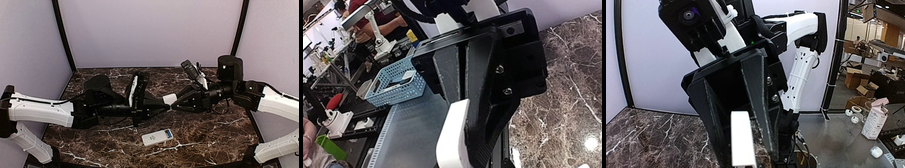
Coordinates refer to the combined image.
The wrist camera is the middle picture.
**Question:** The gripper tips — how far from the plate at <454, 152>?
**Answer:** roughly 3.3 centimeters

